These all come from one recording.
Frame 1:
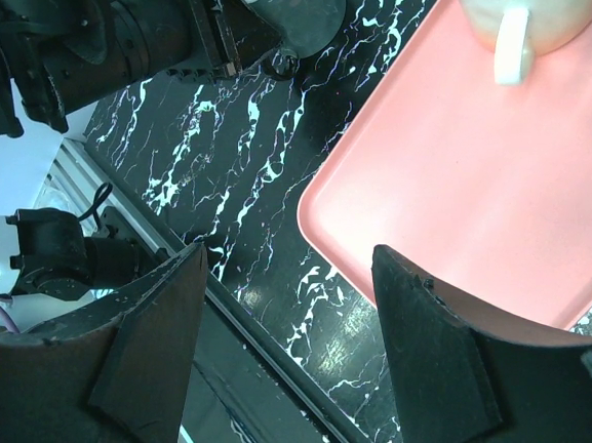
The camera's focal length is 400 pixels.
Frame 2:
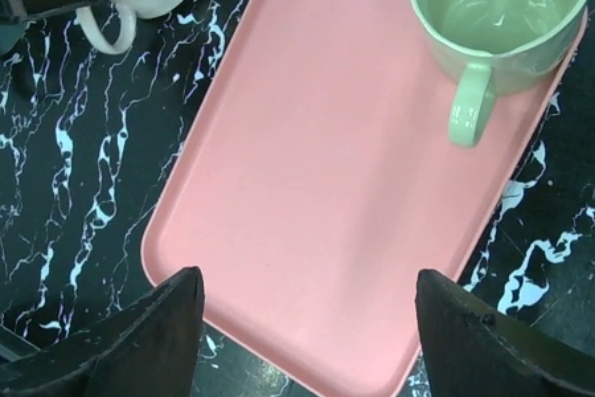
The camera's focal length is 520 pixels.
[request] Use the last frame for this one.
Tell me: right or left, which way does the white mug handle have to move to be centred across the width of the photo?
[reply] Right
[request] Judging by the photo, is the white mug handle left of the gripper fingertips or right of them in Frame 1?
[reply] Right
